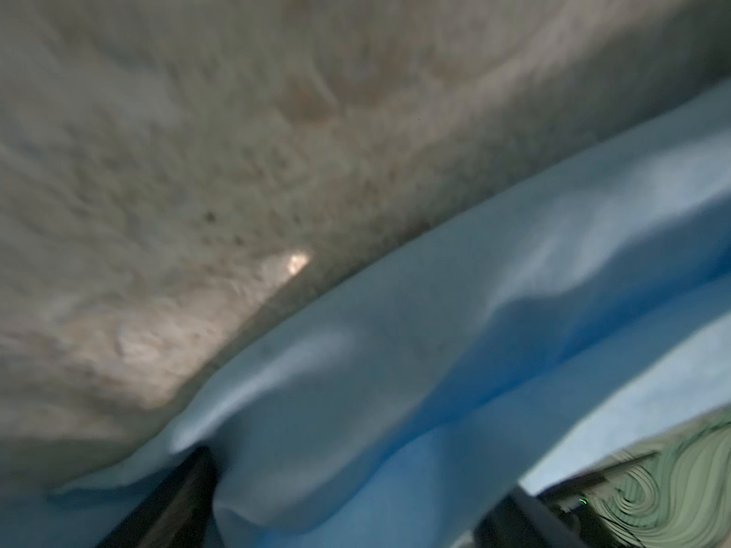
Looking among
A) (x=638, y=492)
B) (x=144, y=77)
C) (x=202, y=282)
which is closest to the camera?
(x=144, y=77)

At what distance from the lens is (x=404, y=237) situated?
7.1 cm

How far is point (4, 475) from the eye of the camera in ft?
0.218

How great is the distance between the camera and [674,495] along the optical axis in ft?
2.166

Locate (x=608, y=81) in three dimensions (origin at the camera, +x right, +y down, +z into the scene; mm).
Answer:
(47, -35, 66)

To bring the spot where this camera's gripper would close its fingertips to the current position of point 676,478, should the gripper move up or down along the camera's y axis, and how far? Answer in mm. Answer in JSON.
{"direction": "down", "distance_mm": 323}

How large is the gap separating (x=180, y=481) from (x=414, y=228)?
80mm

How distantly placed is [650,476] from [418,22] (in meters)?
0.958

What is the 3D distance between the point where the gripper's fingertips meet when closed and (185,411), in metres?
0.045

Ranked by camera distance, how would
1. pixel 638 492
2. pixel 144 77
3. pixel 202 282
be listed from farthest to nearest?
pixel 638 492
pixel 202 282
pixel 144 77

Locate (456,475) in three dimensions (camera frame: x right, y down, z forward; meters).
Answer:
(0.022, 0.046, 0.077)

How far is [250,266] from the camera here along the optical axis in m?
0.060

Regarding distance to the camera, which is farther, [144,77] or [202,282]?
[202,282]

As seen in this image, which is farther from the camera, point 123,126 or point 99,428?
point 99,428

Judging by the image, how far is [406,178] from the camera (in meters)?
0.062

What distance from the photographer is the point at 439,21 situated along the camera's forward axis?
0.158 feet

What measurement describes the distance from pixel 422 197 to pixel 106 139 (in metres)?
0.055

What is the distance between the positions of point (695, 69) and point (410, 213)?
0.064 m

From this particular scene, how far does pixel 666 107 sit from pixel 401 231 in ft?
0.204

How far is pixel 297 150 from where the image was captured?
0.167ft

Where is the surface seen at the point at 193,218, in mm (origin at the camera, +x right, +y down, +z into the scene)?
(-30, -9, 50)

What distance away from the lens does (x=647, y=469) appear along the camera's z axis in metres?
0.690

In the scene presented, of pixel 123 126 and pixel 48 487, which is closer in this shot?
pixel 123 126

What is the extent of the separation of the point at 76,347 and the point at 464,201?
8.6 cm

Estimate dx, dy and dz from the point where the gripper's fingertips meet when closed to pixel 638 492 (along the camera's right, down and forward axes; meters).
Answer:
(0.577, 0.377, 0.605)

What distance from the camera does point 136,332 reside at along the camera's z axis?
0.193 ft

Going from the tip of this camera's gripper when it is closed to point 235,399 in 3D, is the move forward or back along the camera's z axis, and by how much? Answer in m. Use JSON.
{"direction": "back", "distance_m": 0.027}
